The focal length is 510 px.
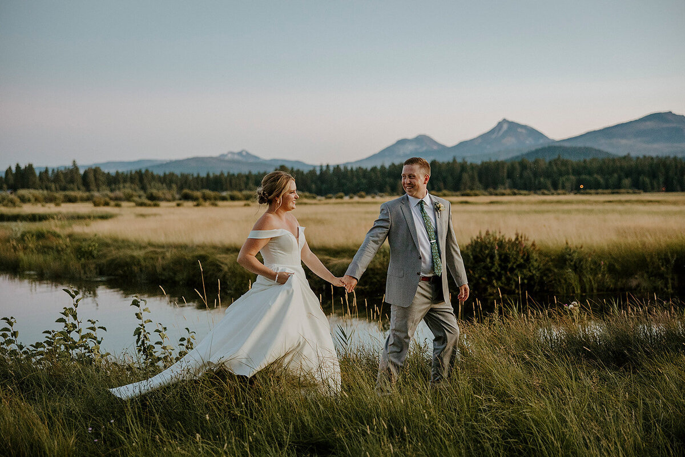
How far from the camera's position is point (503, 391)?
3791 mm

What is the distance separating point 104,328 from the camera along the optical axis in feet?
18.4

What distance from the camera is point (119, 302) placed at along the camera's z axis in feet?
43.5

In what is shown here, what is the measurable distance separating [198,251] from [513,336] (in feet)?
43.6

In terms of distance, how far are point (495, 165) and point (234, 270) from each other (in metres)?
71.3

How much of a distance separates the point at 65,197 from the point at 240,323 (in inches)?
2276

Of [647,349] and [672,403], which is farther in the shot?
[647,349]

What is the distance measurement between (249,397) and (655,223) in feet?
60.2

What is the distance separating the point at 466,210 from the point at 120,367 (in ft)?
95.0

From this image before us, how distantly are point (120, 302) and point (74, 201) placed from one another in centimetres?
4701

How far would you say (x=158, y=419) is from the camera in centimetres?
346

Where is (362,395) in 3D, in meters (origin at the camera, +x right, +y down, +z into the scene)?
(0.14, 1.16, 3.59)

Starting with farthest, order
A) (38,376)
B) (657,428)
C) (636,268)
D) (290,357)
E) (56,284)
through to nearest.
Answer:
(56,284) > (636,268) > (38,376) > (290,357) > (657,428)

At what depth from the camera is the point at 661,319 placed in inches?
236

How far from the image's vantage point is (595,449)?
288 cm

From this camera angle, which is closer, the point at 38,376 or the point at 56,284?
the point at 38,376

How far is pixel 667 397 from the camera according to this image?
3758 mm

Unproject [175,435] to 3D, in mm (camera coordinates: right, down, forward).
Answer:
(-1142, 1411, 3521)

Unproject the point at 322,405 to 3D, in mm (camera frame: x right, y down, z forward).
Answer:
(-145, 1264, 3684)

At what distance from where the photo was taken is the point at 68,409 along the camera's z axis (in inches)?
157

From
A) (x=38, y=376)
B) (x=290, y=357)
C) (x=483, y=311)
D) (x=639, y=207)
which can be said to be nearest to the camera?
(x=290, y=357)

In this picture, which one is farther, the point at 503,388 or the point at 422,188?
the point at 422,188

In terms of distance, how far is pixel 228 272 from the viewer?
14609 mm
